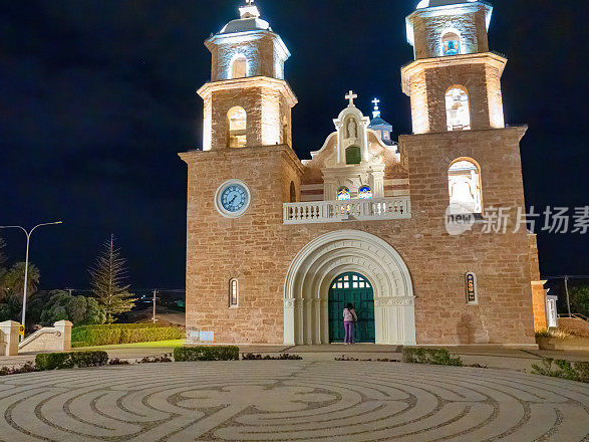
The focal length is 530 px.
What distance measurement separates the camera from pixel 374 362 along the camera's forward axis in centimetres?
1370

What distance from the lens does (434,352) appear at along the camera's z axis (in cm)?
1298

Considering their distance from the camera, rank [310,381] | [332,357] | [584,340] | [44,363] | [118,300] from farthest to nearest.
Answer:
[118,300]
[584,340]
[332,357]
[44,363]
[310,381]

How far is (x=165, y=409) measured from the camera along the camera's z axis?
729 cm

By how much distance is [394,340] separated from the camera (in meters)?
19.7

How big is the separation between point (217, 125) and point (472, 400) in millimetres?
16729

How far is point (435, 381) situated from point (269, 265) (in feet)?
37.4

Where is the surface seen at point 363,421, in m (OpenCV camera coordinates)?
(0.84, 2.44, 6.52)

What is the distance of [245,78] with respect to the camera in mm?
21748

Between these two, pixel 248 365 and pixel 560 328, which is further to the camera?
pixel 560 328

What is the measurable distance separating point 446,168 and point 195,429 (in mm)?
16104

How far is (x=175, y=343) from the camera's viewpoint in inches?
1000

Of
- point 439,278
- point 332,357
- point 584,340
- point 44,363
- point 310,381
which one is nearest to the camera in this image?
point 310,381

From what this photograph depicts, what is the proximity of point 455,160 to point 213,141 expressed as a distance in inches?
378

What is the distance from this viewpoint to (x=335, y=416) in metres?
6.83

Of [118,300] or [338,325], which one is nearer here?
[338,325]

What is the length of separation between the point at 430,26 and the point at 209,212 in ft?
37.6

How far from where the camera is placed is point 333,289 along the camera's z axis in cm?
2211

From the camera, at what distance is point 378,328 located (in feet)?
67.4

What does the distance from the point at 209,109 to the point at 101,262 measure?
22938 mm

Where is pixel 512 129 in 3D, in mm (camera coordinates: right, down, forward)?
(7903, -3343, 19701)

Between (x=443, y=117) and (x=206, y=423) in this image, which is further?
(x=443, y=117)

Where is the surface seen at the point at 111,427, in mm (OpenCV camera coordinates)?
(-2174, 2455, 6195)
